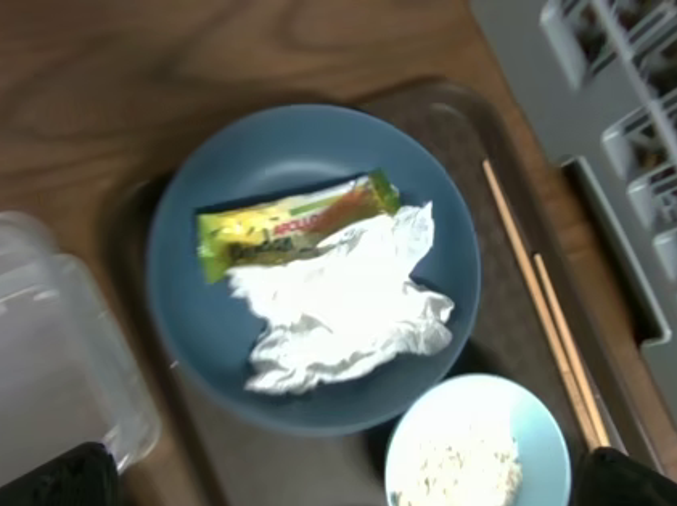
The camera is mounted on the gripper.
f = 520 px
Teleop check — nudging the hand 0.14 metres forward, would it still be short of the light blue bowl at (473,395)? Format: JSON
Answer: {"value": true}
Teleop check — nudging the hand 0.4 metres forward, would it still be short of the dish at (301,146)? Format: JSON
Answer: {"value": false}
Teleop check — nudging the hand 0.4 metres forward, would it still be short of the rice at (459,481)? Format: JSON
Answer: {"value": false}
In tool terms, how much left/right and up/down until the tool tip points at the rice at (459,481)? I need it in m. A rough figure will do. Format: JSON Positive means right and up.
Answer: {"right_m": 0.08, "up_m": -0.19}
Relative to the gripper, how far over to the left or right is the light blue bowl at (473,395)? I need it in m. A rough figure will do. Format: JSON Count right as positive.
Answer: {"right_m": 0.08}
